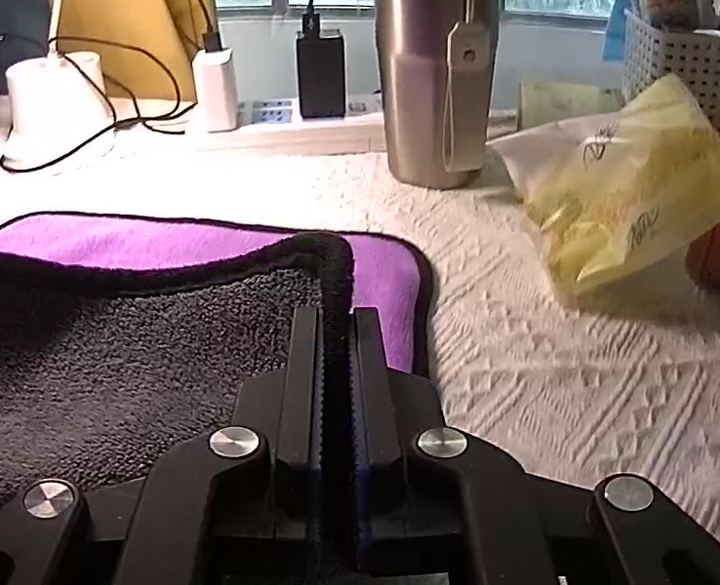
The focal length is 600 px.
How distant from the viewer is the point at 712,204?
25.5 centimetres

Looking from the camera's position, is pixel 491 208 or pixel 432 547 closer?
pixel 432 547

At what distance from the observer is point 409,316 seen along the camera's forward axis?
30.1 cm

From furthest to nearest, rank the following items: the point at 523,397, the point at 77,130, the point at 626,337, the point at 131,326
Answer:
the point at 77,130, the point at 626,337, the point at 523,397, the point at 131,326

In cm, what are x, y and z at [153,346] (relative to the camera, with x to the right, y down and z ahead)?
(-5.5, 1.6, 15.7)

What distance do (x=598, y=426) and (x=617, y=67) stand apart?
35.5 centimetres

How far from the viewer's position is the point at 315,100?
458 millimetres

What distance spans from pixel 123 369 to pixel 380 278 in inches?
7.60

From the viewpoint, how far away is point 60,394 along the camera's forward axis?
0.15 meters

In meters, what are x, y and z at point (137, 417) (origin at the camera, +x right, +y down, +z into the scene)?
(-0.055, 0.033, 0.143)

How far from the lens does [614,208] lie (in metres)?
0.28

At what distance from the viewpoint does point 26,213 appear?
1.272 feet

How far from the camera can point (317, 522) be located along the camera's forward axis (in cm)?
7.6

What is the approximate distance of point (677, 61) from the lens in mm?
374

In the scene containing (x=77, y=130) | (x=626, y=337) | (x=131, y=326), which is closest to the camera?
(x=131, y=326)

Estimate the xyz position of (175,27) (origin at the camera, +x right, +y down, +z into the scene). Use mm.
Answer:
(-163, -228, 473)

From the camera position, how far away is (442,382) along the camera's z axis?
27.5cm

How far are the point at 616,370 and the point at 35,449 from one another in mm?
243

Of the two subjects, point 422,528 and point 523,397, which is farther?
point 523,397

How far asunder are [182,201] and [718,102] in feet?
1.34

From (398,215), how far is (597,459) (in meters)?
0.22

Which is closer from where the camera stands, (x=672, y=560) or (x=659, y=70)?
(x=672, y=560)

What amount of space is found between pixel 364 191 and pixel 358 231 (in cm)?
5.3
